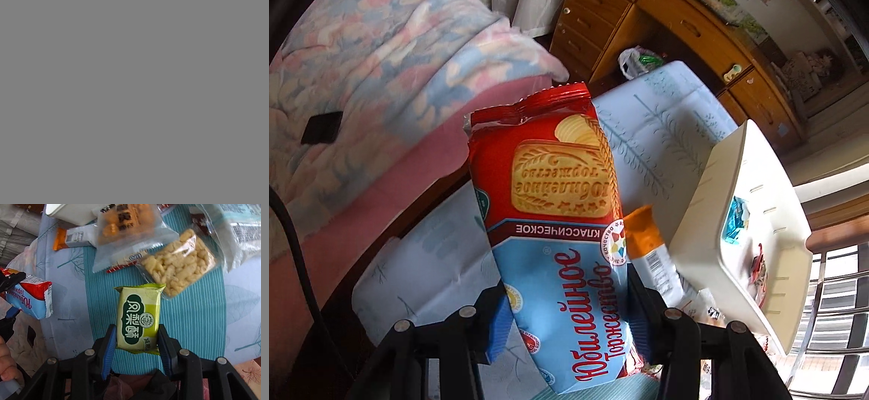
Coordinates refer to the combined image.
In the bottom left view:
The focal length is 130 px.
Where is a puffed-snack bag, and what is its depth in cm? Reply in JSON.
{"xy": [176, 266], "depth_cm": 15.6}
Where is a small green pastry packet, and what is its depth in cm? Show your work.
Pixel: (139, 317)
Opposite edges: (138, 352), (140, 285)
Span in pixels = √((140 − 138)² + (352 − 285)²) = 67 px
Real span ≈ 6.0 cm
Depth = focal length × real span ÷ span in pixels = 130 × 6.0 ÷ 67 = 11.6 cm
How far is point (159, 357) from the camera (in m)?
0.188
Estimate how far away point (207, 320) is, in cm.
16.4
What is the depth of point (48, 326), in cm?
27.4
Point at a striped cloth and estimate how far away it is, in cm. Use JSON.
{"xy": [189, 313], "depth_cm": 17.2}
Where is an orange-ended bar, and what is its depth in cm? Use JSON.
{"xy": [72, 237], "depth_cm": 21.2}
